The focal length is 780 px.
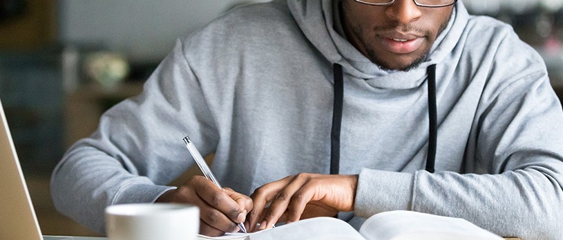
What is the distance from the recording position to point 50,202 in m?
3.72

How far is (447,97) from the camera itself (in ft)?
4.63

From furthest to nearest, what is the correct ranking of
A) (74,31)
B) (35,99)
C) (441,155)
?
(74,31)
(35,99)
(441,155)

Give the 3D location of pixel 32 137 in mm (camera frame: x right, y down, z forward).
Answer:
(-1364, 96, 4287)

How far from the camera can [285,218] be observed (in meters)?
1.07

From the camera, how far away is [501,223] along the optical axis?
1062mm

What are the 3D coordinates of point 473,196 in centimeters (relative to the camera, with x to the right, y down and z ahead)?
(27, 11, 108)

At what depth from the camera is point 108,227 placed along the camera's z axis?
700 mm

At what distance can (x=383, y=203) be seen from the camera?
109 cm

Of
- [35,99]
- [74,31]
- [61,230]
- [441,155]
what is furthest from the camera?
[74,31]

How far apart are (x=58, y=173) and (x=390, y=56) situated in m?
0.62

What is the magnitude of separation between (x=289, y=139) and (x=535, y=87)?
443mm

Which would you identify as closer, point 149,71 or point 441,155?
point 441,155

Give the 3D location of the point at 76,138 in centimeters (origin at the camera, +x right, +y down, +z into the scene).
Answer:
(-87, 8, 333)

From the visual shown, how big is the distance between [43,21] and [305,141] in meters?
4.42

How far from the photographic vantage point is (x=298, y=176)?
1.07 m

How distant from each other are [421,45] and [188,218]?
0.75 m

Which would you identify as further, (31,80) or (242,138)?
(31,80)

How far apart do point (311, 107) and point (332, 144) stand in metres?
0.09

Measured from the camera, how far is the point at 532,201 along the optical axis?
3.51 ft

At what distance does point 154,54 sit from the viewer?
16.3 feet

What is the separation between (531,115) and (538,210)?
26 cm

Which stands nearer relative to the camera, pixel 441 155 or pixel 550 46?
pixel 441 155
